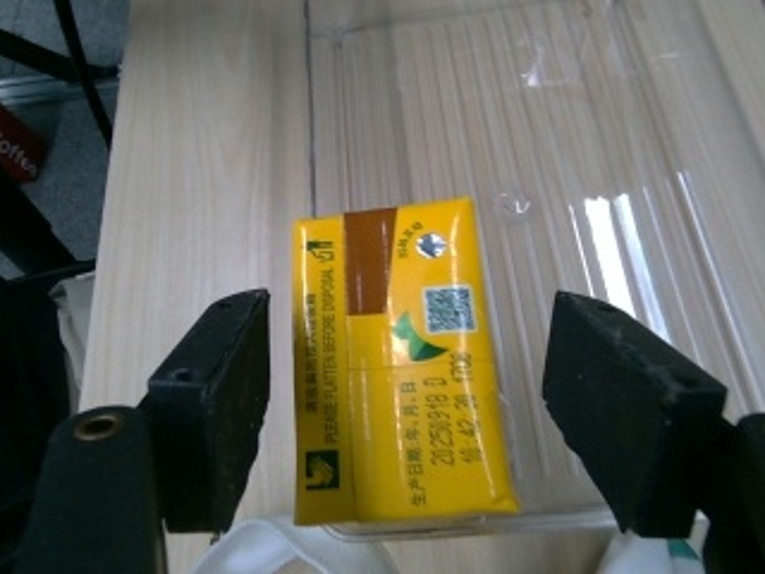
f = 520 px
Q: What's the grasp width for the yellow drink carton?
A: 3.9 centimetres
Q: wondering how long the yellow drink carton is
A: 6.2 centimetres
